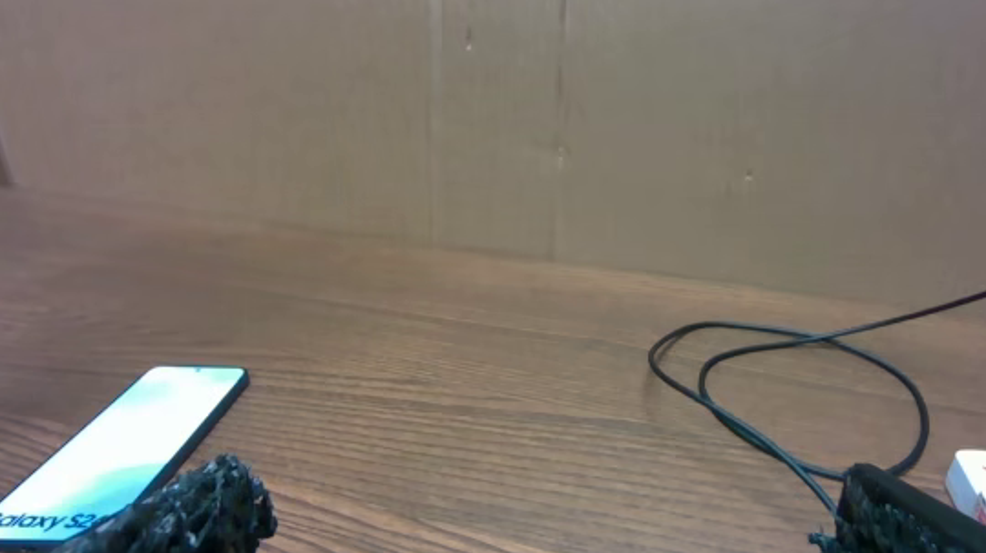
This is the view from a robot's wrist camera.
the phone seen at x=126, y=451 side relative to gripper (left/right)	left
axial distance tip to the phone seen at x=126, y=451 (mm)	207
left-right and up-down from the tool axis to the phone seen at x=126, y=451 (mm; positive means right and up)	-262, -176
